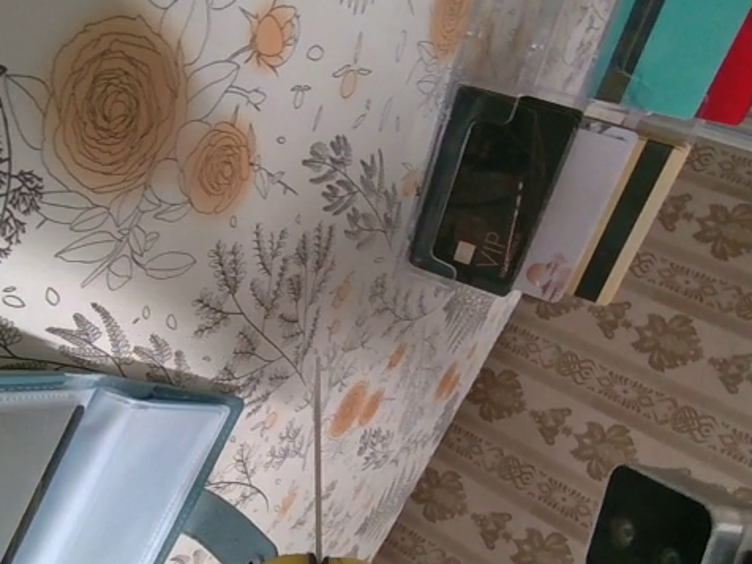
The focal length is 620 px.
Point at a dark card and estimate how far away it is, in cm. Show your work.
Pixel: (490, 204)
Opposite edges: (459, 281), (522, 99)
Size in the image = sqrt((522 - 459)^2 + (281 - 99)^2) = 193 px
Real size ≈ 9.1 cm
Depth = focal length * real size / size in the image = 620 * 9.1 / 193 = 29.2 cm
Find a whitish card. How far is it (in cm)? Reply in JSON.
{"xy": [572, 220], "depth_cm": 30.6}
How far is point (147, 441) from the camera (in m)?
0.19
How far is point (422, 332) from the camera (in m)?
0.43
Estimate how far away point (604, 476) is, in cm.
68.8
